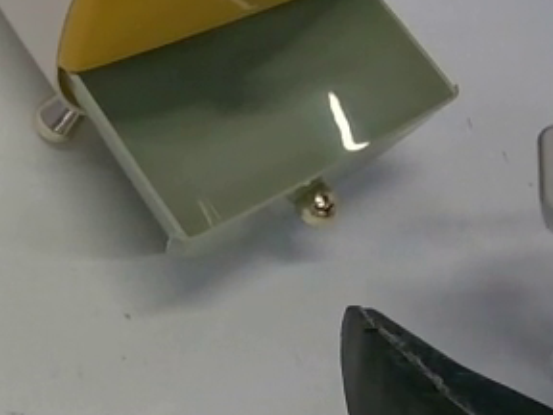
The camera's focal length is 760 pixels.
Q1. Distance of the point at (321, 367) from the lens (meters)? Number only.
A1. 0.428

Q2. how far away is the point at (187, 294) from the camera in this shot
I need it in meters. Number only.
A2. 0.408

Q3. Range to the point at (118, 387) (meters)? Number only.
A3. 0.364

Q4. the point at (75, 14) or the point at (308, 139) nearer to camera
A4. point at (75, 14)

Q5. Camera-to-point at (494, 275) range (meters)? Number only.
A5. 0.531

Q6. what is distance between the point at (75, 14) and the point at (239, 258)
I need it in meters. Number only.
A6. 0.186

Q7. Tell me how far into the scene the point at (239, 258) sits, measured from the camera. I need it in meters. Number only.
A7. 0.436

